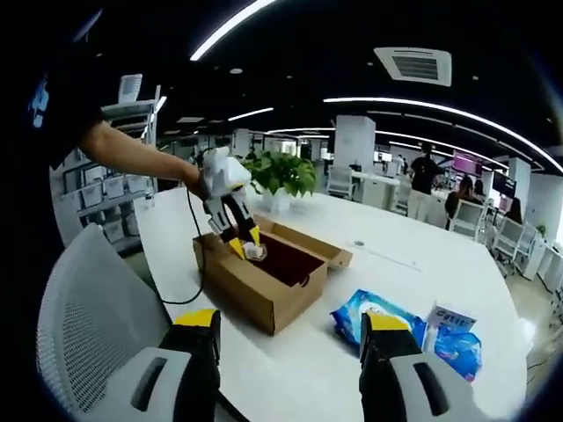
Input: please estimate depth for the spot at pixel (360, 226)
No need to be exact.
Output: I'd estimate 802 mm.
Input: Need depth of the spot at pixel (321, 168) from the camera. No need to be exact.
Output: The depth is 5222 mm.
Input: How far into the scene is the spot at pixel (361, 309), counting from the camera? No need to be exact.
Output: It's about 303 mm away.
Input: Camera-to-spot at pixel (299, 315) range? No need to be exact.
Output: I'd estimate 330 mm.
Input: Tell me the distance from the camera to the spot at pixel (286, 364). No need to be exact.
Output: About 232 mm.
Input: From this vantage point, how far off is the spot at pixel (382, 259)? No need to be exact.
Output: Approximately 537 mm.
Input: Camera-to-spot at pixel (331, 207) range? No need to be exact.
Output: It's 1072 mm away.
